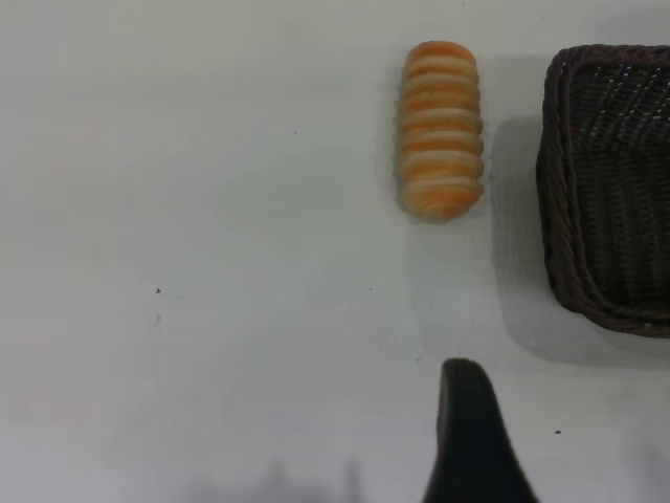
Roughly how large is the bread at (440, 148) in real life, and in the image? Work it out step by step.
Actual span ≈ 14.2 cm
Opposite edges: (440, 42), (440, 219)
Apparent span = 219 - 42 = 177 px
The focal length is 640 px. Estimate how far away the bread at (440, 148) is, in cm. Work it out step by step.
Depth = focal length × actual span / apparent span = 640 × 14.2 / 177 = 51.3 cm
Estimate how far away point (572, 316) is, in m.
0.476
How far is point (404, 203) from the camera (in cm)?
48.9
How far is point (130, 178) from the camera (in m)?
0.494
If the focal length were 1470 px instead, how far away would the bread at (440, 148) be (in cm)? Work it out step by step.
Depth = focal length × actual span / apparent span = 1470 × 14.2 / 177 = 117.9 cm
